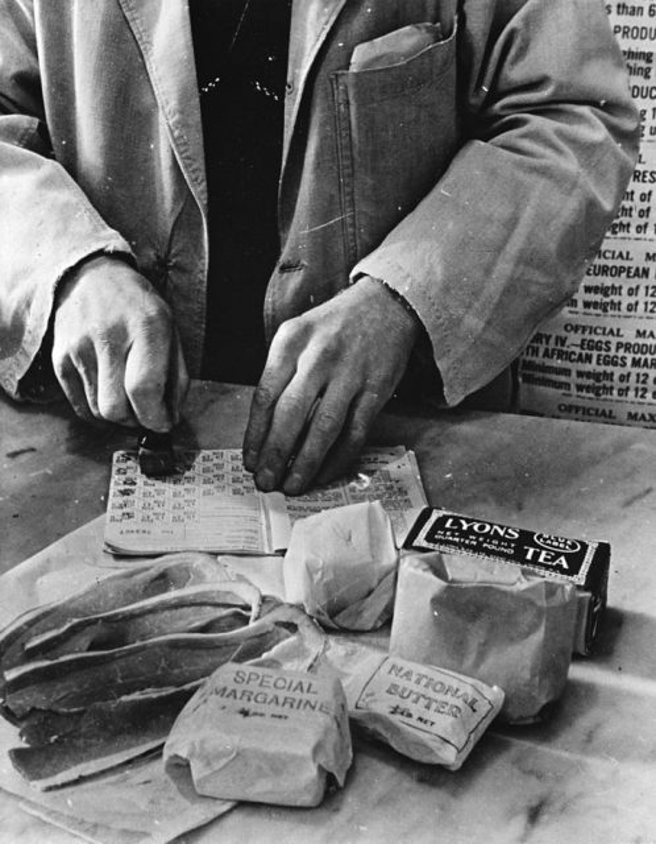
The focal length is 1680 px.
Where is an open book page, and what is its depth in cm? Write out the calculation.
Location: (239, 507)
Edges: (107, 514), (420, 488)
Apparent size = sqrt((420 - 107)^2 + (514 - 488)^2) = 314 px
True size: about 21.0 cm
Distance = focal length * true size / apparent size = 1680 * 21.0 / 314 = 112.4 cm
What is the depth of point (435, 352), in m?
1.20
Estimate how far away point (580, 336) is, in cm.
152.8
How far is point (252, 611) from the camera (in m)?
0.98
